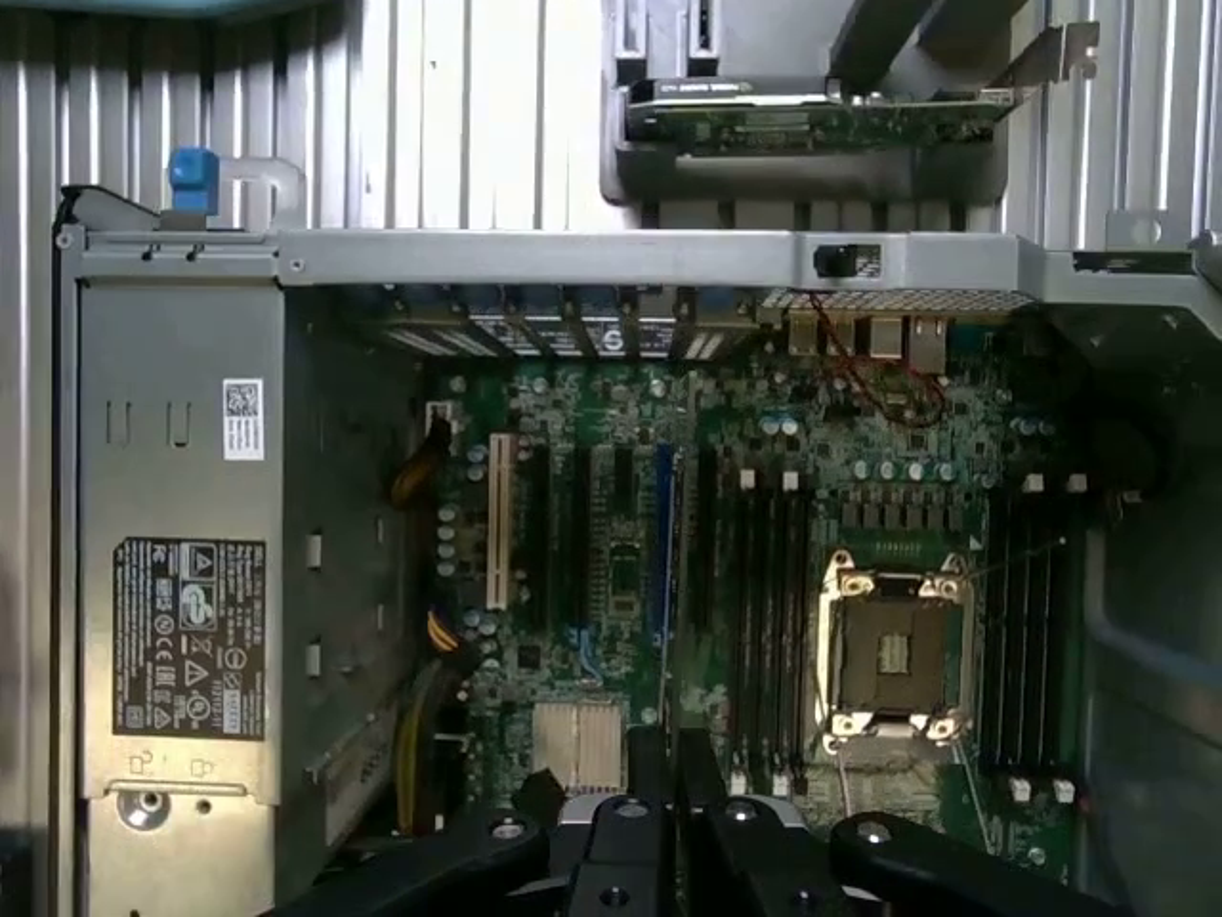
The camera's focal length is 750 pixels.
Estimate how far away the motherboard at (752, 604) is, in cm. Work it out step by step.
True span ≈ 30.6 cm
Edge pixels: (433, 611), (1047, 598)
Span in pixels = √((1047 − 433)² + (611 − 598)²) = 614 px
Depth = focal length × true span ÷ span in pixels = 750 × 30.6 ÷ 614 = 37.4 cm
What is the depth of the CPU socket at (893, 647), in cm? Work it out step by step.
True span ≈ 8.4 cm
Edge pixels: (893, 570), (893, 738)
Span in pixels = 738 − 570 = 168 px
Depth = focal length × true span ÷ span in pixels = 750 × 8.4 ÷ 168 = 37.5 cm
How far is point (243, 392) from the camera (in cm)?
23.5
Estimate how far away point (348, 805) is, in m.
0.303
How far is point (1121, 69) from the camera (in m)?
0.384
